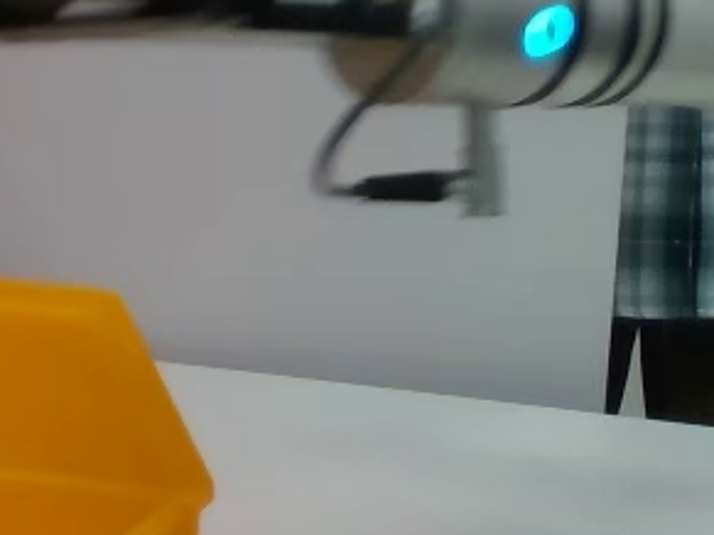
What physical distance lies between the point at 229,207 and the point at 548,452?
250 mm

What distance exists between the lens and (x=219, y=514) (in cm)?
62.2

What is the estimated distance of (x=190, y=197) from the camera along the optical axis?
864mm

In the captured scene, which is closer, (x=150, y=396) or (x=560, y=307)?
(x=150, y=396)

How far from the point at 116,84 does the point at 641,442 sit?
355 millimetres

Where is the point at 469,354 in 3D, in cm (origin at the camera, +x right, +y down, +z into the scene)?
(6.5, 5.0, 86.0)

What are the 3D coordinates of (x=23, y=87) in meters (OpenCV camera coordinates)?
(-0.187, -0.102, 0.865)

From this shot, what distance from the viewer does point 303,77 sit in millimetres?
839

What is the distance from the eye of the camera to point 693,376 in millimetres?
1161

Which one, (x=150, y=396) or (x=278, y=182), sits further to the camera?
(x=278, y=182)

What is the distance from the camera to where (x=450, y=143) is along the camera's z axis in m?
0.83

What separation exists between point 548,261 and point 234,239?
0.18m

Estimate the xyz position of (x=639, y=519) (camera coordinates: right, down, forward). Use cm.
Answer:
(12.0, 10.8, 63.5)

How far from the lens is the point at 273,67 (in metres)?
0.84

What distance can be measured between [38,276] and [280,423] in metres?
0.21

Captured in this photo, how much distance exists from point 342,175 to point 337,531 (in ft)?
0.95

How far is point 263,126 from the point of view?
2.782 feet

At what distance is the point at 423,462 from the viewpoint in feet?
2.29

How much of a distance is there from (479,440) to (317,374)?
16.5cm

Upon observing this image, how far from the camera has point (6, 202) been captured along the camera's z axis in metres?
0.88
